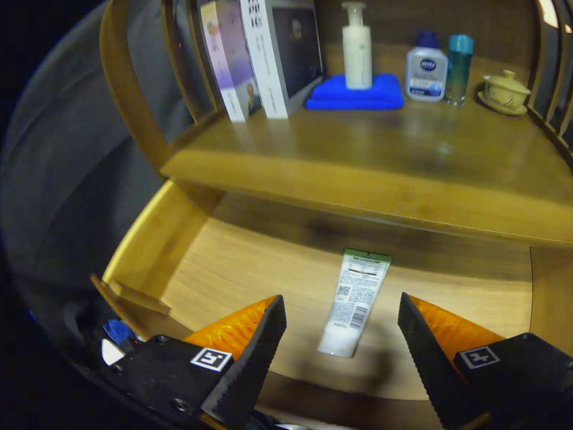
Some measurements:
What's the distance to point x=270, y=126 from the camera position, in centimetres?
about 30.0cm
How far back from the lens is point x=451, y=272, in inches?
about 8.4in
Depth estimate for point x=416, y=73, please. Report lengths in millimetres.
about 236mm
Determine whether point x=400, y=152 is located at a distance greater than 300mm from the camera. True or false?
false
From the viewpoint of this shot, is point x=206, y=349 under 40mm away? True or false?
false
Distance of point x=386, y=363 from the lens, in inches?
about 7.2in
